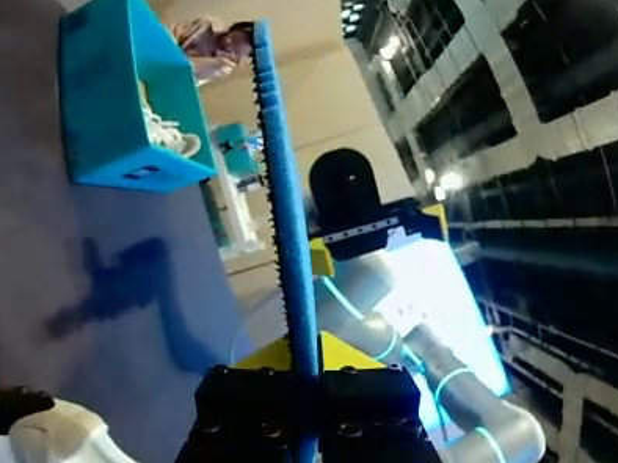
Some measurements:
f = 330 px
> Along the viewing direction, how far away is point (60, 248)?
32.4 centimetres.
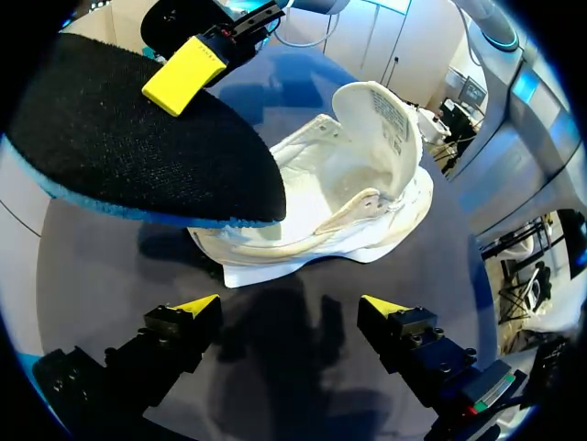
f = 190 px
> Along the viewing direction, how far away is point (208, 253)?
13.5 centimetres.
